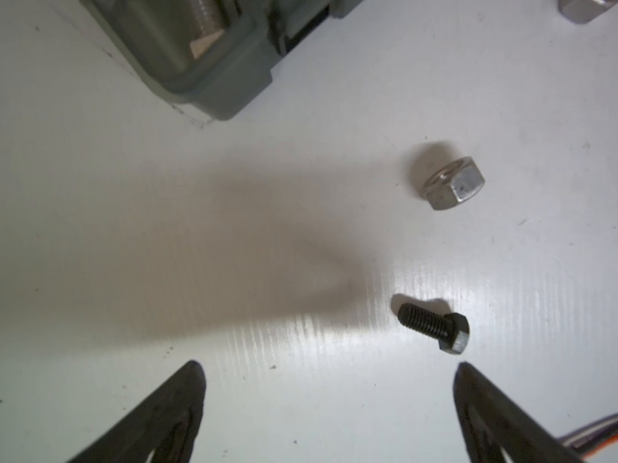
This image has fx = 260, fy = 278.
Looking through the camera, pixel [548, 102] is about 11.5 cm away.
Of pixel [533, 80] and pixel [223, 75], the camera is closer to pixel [223, 75].
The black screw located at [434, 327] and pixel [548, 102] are 11.6 cm apart.
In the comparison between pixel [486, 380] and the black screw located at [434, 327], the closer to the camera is pixel [486, 380].
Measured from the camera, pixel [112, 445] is 6.5 cm away.
